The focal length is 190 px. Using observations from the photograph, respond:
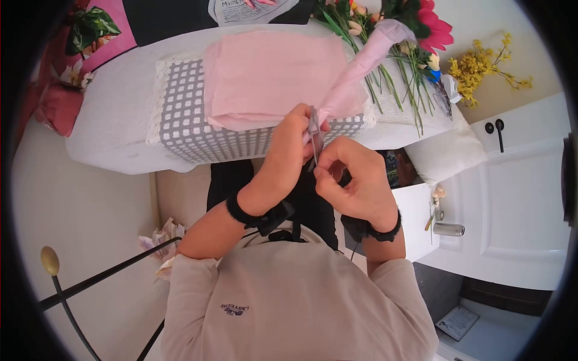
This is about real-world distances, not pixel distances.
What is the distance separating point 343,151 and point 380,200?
7.8cm

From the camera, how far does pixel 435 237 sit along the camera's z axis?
828 mm

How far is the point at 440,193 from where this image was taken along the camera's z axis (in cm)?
82.4

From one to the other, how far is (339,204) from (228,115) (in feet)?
0.71

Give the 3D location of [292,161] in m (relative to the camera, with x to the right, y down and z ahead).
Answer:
(-0.003, -0.020, 0.202)

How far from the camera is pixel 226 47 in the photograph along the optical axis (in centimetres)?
26.8

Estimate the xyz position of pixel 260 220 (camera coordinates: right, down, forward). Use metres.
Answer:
(-0.050, 0.058, 0.258)

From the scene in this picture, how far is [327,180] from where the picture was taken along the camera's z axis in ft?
0.69

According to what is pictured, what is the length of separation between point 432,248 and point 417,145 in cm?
62.3

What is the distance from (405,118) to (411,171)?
29.11 inches

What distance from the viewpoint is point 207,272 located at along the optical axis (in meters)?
0.26

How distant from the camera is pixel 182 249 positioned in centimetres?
26.9

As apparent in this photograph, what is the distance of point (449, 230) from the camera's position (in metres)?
0.70

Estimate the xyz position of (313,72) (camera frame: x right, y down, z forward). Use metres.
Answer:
(0.036, -0.210, 0.318)

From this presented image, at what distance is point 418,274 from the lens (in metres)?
1.69

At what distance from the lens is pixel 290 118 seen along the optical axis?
194 millimetres
